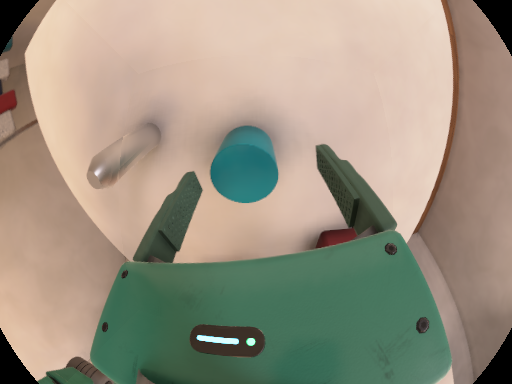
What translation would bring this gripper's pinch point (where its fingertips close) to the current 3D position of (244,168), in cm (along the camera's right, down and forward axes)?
(-0.8, 0.1, -1.0)

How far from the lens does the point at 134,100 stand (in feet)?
0.470

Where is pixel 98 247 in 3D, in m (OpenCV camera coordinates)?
(-1.506, 0.531, 1.127)

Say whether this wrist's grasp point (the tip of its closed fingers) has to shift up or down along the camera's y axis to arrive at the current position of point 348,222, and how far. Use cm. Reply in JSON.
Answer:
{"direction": "down", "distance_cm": 3.6}

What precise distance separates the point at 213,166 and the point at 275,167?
0.049 metres

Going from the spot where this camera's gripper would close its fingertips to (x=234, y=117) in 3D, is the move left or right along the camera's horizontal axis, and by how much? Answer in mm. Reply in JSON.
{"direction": "left", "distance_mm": 21}

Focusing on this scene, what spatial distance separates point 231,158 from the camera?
0.426ft

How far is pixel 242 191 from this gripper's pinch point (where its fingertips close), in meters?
0.022

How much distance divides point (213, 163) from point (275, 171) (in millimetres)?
49

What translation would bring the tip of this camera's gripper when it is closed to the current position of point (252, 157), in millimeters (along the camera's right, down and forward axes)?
(-2, -6, -16)

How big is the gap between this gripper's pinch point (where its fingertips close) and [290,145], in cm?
6.0

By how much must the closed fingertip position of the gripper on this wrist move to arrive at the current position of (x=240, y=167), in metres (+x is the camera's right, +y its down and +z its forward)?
(-0.011, 0.000, -0.010)

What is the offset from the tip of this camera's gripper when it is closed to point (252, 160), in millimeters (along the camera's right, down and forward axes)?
(-2, -4, -14)

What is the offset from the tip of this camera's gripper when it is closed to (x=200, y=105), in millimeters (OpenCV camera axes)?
(-55, -67, 9)

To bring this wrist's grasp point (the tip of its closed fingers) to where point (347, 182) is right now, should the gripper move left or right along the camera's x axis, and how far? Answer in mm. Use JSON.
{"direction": "right", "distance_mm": 50}

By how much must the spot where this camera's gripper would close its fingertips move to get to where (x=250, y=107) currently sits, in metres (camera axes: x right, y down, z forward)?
(-0.005, -0.063, 0.011)

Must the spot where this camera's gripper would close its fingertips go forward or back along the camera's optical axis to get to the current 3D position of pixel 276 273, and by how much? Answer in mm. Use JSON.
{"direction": "back", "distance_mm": 102}

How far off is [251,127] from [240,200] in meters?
0.071

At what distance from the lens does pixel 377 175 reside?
7.80 inches

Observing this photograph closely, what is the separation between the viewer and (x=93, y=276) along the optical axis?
0.963m
